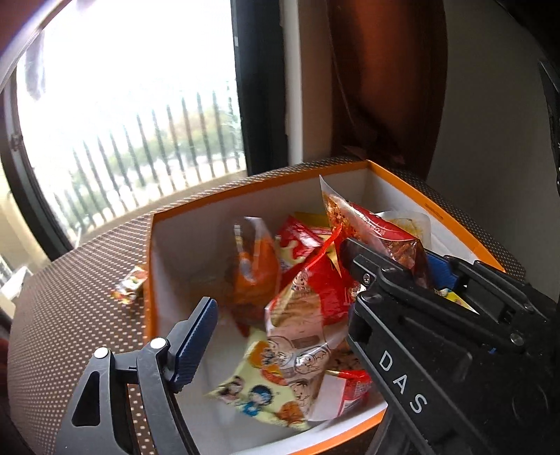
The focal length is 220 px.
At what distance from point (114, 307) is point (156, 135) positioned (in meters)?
0.426

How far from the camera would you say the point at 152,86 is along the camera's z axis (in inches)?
13.70

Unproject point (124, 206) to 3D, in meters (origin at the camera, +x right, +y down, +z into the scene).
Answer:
(-0.458, -0.107, 0.500)

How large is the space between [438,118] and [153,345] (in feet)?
2.008

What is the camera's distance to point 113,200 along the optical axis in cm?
46.8

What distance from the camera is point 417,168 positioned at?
1.599ft

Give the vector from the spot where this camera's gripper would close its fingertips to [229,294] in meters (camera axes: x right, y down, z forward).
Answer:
(-0.067, 0.028, 0.131)

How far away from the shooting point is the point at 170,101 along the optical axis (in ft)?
1.317

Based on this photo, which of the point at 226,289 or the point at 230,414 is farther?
the point at 226,289

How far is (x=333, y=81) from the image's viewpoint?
1.315ft

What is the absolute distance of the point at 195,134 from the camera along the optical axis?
495 mm

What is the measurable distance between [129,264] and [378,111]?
637mm

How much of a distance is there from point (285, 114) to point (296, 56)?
6.57 inches

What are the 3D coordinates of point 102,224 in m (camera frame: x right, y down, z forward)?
(-0.535, -0.057, 0.481)

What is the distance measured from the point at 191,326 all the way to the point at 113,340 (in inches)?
10.12

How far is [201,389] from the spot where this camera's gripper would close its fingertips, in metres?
0.148

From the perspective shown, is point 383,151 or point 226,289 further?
point 383,151

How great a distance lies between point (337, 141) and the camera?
0.519 metres

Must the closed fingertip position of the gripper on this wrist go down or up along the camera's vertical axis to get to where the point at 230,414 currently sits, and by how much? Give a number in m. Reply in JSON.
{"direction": "down", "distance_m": 0.130}

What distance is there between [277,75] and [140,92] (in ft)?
1.116

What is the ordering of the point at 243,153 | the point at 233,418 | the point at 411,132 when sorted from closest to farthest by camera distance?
the point at 233,418 < the point at 411,132 < the point at 243,153

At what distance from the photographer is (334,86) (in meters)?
0.411

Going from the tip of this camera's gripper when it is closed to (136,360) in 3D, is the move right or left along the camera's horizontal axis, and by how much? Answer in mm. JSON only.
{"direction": "left", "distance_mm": 51}

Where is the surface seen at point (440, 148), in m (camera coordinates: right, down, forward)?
(0.417, -0.251, 0.427)

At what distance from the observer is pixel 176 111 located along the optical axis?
1.401 feet

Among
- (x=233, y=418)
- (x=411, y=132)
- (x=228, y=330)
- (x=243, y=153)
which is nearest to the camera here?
(x=233, y=418)

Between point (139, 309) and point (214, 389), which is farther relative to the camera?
point (139, 309)
